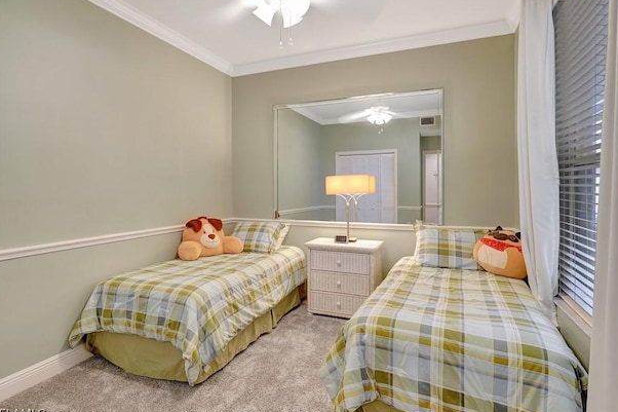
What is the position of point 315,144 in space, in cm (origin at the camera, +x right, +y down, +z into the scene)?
(7, -68, 365)

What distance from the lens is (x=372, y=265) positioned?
9.69 ft

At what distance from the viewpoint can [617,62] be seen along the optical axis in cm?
90

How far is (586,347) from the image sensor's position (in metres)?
1.39

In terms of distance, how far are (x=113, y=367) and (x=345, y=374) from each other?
170 centimetres

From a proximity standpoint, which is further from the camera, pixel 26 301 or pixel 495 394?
pixel 26 301

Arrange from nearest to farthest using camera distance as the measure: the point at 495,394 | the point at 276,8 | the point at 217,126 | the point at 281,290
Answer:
the point at 495,394 → the point at 276,8 → the point at 281,290 → the point at 217,126

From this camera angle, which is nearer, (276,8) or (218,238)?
(276,8)

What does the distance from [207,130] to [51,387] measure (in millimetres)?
2514

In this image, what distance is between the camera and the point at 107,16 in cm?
249

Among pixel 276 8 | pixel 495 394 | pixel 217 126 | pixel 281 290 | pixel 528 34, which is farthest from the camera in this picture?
pixel 217 126

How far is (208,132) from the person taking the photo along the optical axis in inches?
140

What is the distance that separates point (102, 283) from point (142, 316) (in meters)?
0.54

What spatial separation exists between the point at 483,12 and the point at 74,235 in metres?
3.54

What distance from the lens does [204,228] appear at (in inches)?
124

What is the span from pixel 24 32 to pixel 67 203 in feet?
3.50

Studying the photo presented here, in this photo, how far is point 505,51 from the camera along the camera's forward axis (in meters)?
2.89

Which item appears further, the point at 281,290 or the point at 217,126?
the point at 217,126

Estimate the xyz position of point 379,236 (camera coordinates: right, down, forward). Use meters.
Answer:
(0.71, 0.31, 3.36)

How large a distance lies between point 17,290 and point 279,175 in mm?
2453

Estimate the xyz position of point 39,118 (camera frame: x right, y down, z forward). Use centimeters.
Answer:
(-170, -55, 207)

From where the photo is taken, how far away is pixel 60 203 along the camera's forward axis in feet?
7.16

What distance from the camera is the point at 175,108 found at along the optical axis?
3.11 meters
